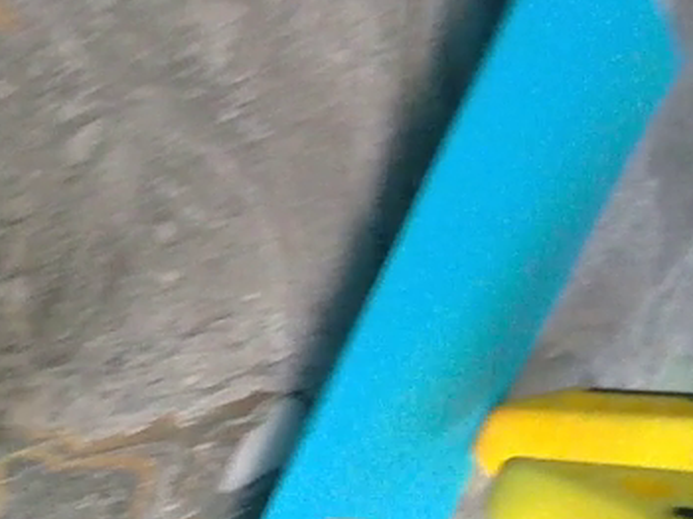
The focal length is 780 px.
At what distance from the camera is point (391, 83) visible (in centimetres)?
12.1

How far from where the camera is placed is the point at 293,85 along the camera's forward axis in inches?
4.11

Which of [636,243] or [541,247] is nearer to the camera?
[541,247]

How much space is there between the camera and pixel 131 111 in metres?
0.09

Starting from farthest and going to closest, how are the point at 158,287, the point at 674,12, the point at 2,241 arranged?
the point at 674,12
the point at 158,287
the point at 2,241

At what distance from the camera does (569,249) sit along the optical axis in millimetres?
195

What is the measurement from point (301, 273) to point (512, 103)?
49mm

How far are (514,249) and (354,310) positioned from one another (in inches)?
1.83

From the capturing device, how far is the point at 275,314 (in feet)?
0.40

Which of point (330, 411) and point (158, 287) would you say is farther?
point (330, 411)

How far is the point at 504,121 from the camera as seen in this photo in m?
0.14

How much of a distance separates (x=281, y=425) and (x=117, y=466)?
35mm

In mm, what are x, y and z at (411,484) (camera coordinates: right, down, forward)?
(15, 53, 183)

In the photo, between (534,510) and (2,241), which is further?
(534,510)

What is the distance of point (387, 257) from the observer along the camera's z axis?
0.14 m

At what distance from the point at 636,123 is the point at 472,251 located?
0.197 feet

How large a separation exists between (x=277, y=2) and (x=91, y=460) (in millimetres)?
66

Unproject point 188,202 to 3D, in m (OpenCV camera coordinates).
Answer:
(-0.020, -0.007, 0.098)

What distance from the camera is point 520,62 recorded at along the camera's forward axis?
0.13m

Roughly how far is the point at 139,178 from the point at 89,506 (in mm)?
49

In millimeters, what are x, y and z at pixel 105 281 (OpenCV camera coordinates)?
(-30, 3, 93)

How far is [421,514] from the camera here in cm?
19.7

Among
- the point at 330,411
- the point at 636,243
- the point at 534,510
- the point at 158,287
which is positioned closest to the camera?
the point at 158,287
